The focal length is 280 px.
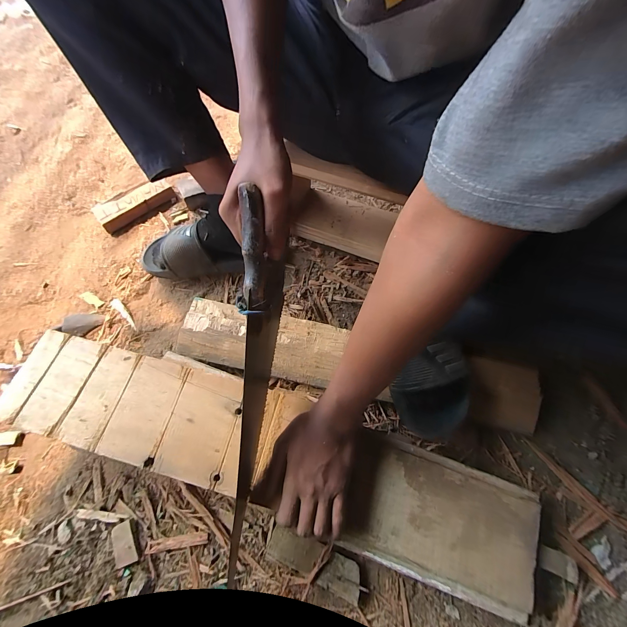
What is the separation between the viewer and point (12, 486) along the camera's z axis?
40.5cm

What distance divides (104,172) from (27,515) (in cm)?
66.7

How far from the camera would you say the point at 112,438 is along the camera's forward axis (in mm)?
353

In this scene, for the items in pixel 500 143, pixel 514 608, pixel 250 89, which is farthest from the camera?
pixel 514 608

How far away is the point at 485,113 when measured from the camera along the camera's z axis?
10.4cm

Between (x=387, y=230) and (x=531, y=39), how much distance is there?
54.7 cm

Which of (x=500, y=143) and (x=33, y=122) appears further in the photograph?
(x=33, y=122)

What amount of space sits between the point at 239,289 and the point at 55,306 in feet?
1.12

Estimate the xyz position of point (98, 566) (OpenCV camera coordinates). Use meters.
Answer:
(-0.281, 0.331, 0.366)

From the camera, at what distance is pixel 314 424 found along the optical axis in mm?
320

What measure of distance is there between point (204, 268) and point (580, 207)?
52.0 cm

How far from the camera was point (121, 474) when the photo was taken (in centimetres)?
41.0

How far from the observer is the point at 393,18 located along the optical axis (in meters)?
0.17

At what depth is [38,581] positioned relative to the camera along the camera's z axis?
364mm

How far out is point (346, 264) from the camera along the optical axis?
0.54m

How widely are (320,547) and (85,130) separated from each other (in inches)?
40.01

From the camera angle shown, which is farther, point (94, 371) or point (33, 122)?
point (33, 122)

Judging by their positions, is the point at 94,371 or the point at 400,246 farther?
the point at 94,371

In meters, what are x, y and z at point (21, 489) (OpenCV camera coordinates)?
(-0.422, 0.254, 0.404)

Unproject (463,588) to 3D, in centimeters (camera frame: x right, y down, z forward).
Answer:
(16.9, 31.0, 31.5)

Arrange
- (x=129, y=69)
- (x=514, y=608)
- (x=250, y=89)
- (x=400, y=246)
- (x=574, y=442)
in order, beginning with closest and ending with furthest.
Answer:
(x=400, y=246), (x=250, y=89), (x=514, y=608), (x=129, y=69), (x=574, y=442)

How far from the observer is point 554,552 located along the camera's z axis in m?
0.34

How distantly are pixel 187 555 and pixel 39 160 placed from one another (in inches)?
34.82
